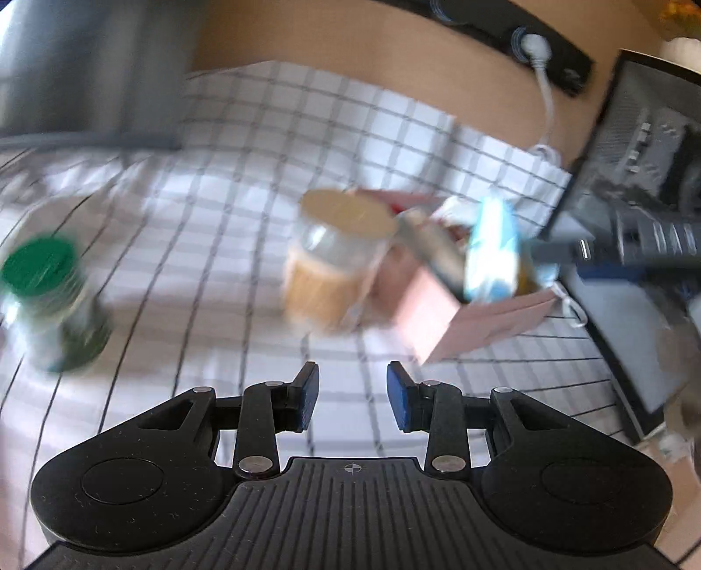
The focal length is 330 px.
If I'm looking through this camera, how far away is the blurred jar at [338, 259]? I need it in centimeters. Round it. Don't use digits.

Twenty-two centimetres.

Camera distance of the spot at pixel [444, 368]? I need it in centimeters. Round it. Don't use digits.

Twenty-eight centimetres.

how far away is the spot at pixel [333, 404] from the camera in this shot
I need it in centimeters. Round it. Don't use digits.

Twenty-three centimetres.

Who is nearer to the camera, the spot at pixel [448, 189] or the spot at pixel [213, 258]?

The spot at pixel [213, 258].

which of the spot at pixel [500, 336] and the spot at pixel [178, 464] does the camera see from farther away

The spot at pixel [500, 336].

